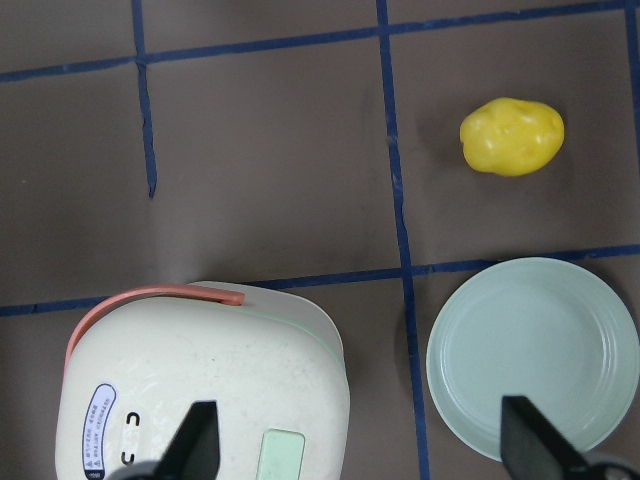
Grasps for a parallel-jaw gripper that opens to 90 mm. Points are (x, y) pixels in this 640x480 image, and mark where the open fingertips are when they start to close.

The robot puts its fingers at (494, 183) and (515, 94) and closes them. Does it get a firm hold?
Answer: Yes

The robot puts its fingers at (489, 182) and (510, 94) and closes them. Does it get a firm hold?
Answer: Yes

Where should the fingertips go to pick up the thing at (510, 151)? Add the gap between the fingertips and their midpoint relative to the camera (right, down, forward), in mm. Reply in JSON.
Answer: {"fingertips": [[500, 186], [512, 92]], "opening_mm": 89, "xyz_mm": [170, -91, 435]}

